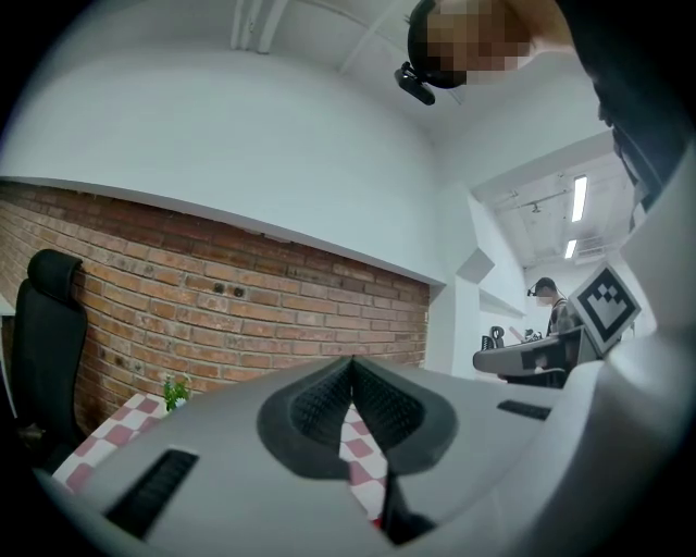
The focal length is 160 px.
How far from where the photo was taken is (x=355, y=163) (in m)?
0.707

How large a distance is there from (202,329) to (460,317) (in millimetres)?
1269

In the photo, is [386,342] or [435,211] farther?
[435,211]

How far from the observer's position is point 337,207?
0.618m

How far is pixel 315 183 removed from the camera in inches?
22.98

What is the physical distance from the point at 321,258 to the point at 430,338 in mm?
849

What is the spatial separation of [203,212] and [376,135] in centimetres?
104.7

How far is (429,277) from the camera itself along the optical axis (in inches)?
34.33

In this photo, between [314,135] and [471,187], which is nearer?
[314,135]

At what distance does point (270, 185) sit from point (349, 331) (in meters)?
0.666

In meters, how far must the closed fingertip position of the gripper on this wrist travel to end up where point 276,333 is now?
0.559

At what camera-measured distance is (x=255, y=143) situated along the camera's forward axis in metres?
0.472

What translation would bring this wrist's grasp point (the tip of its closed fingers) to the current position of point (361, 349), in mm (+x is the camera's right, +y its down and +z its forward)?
(50, 287, 627)

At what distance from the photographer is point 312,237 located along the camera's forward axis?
0.554 meters

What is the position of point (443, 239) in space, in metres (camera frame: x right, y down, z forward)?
(0.635, -0.257, 1.010)

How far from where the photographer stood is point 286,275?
619 millimetres

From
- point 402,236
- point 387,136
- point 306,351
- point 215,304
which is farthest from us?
point 387,136

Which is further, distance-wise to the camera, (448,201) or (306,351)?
(448,201)

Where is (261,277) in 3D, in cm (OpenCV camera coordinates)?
(-32.6, 0.1, 57.0)

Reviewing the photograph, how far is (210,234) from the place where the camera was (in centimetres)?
48.7

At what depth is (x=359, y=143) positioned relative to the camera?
0.752 m

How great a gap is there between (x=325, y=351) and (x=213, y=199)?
68.9 cm

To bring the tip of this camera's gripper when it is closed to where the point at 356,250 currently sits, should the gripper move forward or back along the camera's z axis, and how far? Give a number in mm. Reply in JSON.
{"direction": "forward", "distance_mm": 523}

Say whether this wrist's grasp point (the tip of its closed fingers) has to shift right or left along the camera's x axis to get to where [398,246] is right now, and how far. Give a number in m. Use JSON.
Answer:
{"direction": "right", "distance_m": 0.228}

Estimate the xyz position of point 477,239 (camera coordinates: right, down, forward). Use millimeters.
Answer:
(769, -227, 824)

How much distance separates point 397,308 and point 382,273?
217mm

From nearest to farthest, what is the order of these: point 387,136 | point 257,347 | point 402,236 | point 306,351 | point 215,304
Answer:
point 215,304 < point 257,347 < point 306,351 < point 402,236 < point 387,136
